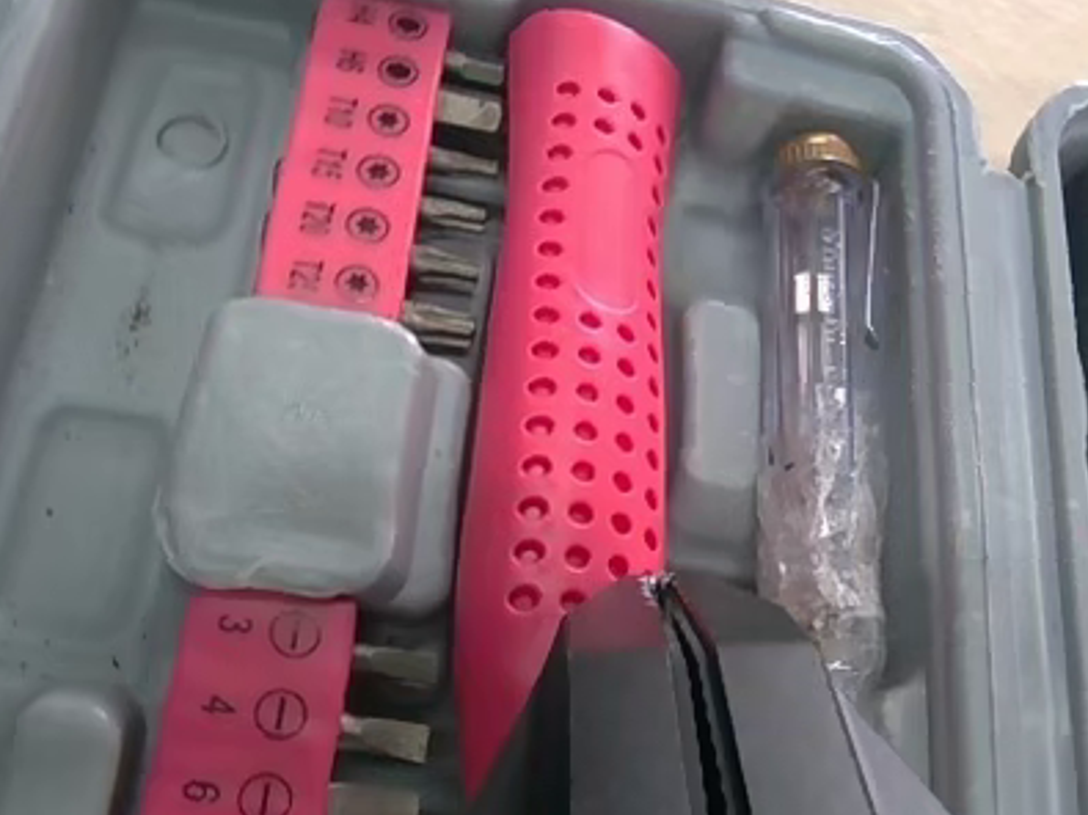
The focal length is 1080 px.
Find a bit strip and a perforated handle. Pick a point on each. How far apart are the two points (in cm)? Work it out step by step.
Bit strip: pixel (290, 761), depth ~ 10.0 cm
Perforated handle: pixel (563, 351), depth ~ 11.9 cm
Offset in the image plane ~ 4.8 cm
Depth offset = 11.9 - 10.0 = 1.9 cm
Straight-line distance = sqrt(offset in the image plane**2 + depth offset**2) = sqrt(4.8**2 + 1.9**2) = 5.2 cm
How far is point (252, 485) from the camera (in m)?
0.107
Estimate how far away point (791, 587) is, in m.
0.123
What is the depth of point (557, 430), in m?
0.116
